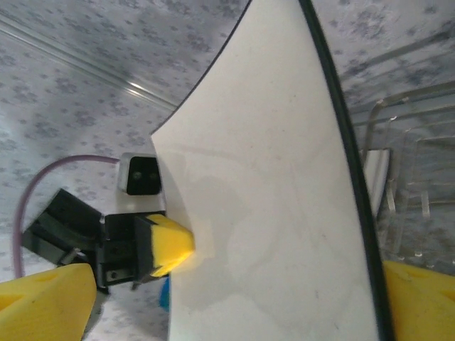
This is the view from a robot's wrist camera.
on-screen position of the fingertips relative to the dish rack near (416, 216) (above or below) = below
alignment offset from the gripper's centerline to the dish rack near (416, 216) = 24.9 centimetres right, then 13.8 centimetres down
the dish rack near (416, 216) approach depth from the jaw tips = 23.4 centimetres
